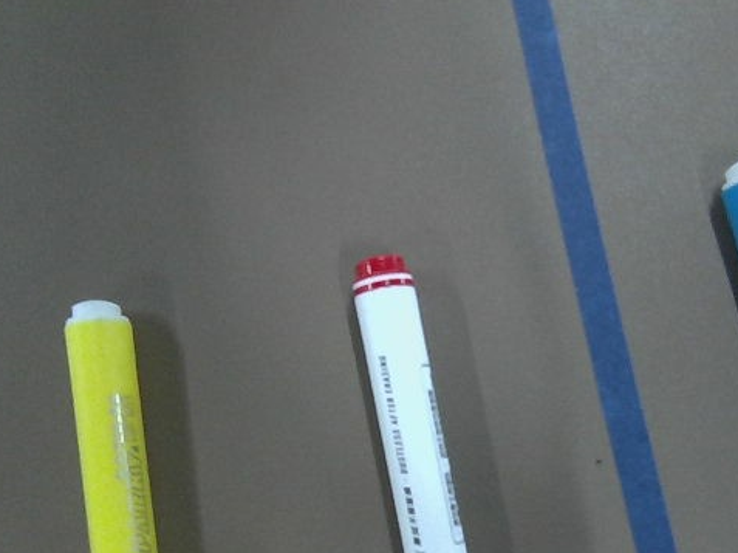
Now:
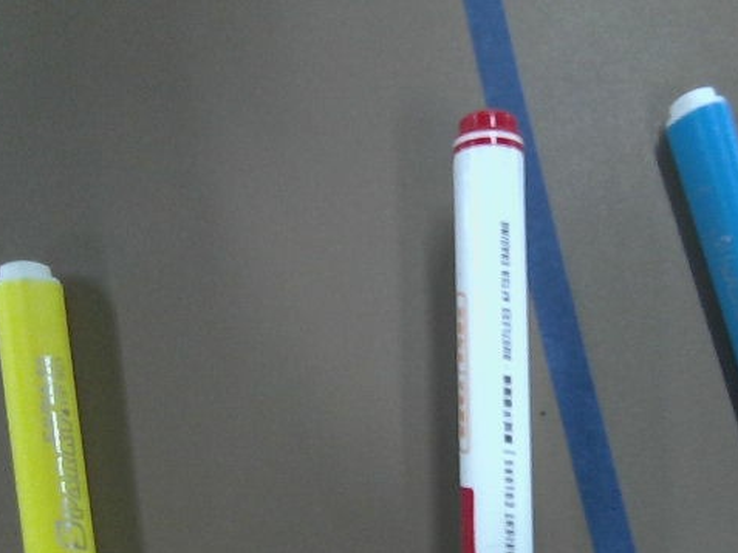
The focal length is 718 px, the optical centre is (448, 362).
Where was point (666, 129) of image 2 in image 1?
[721, 192]
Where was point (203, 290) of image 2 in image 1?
[270, 333]
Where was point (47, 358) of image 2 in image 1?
[117, 397]
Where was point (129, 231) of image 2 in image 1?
[199, 274]
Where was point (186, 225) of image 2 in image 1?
[255, 269]
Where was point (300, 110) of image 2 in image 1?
[368, 162]
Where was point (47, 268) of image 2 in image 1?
[117, 307]
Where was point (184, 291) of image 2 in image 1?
[252, 334]
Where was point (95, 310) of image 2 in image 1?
[164, 349]
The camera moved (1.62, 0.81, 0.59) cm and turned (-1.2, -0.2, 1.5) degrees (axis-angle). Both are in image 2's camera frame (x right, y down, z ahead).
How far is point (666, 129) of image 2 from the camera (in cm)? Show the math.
Match in image 1: (721, 192)
Lens distortion: small
Corrected for the turn = (721, 192) rotated by (1.2, 0.2, -1.5) degrees = (721, 169)
Disparity in x = 721 − 666 = 55 px
Pixels from centre = 721 − 448 = 273 px
Depth = (focal length × move right − pixels from centre × move ahead) ÷ disparity = (718 × 1.62 − 273 × 0.59) ÷ 55 = (1163.16 − 161.07) ÷ 55 = 1002.09 ÷ 55 = 18.2 cm
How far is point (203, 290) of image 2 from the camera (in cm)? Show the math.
Match in image 1: (270, 333)
Lens distortion: small
Corrected for the turn = (270, 333) rotated by (1.2, 0.2, -1.5) degrees = (272, 323)
Disparity in x = 272 − 203 = 69 px
Pixels from centre = 272 − 448 = -176 px
Depth = (focal length × move right − pixels from centre × move ahead) ÷ disparity = (718 × 1.62 − (-176) × 0.59) ÷ 69 = (1163.16 − (-103.84)) ÷ 69 = 1267 ÷ 69 = 18.4 cm
